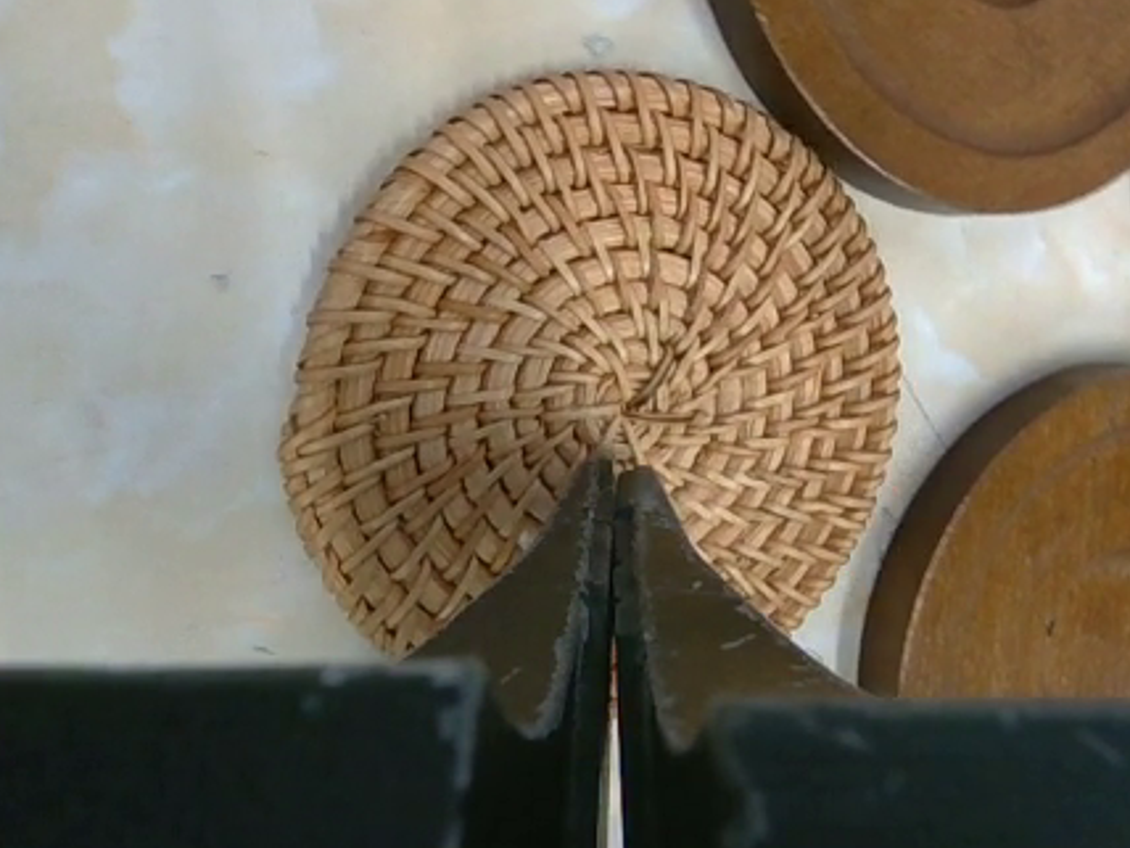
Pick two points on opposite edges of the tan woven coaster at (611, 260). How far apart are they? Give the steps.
Actual size ≈ 9.4 cm
Edges: (296, 377), (897, 336)
Size in the image = √((897 - 296)² + (377 - 336)²) = 602 px
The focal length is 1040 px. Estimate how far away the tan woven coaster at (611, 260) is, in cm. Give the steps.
Distance = focal length × actual size / size in the image = 1040 × 9.4 / 602 = 16.2 cm
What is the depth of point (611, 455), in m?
0.151
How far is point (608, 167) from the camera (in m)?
0.148
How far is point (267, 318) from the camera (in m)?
0.139
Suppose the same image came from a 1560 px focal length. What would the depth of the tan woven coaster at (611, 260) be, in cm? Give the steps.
Distance = focal length × actual size / size in the image = 1560 × 9.4 / 602 = 24.4 cm
